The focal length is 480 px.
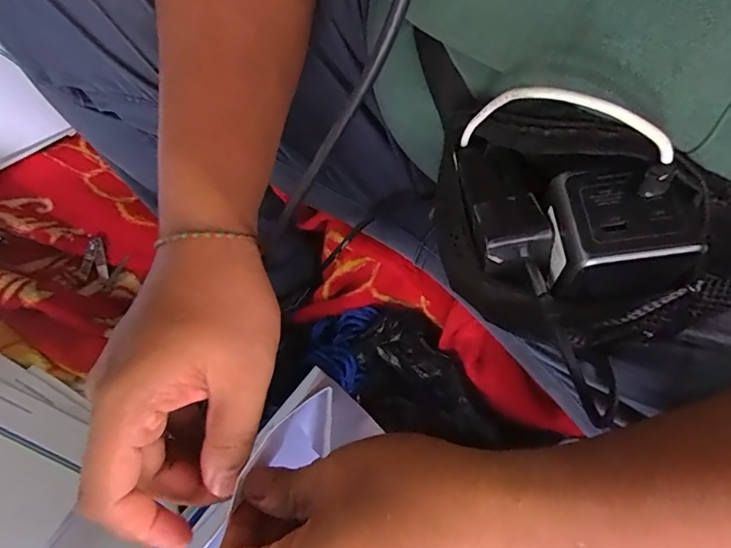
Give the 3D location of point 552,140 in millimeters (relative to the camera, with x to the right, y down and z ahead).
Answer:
(86, -62, 221)

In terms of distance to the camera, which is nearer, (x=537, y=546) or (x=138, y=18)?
(x=537, y=546)

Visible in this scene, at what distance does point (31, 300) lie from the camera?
57.5cm

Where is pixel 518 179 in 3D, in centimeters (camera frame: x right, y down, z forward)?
(7.9, -4.9, 24.6)

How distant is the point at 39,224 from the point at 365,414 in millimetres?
568

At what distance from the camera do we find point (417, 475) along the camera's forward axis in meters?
0.191

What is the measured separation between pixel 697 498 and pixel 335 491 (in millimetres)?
134

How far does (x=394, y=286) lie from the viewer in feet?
1.794

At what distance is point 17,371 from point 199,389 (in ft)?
1.550

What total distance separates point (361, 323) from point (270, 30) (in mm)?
354

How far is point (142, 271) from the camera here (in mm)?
645

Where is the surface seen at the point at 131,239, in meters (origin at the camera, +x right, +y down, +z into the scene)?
(-0.320, -0.047, 0.654)

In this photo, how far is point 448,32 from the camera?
23.4 centimetres

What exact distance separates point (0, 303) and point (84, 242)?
0.121 meters

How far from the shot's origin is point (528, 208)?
9.20 inches

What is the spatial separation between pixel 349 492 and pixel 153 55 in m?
0.319

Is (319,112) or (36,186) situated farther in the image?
(36,186)

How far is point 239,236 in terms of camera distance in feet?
0.781

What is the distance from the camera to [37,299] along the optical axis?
0.574 m

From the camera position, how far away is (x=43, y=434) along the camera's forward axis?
1.799ft

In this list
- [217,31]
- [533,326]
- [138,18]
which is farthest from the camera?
[138,18]

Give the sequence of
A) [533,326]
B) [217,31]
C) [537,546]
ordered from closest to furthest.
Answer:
[537,546], [217,31], [533,326]

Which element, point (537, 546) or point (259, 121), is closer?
point (537, 546)
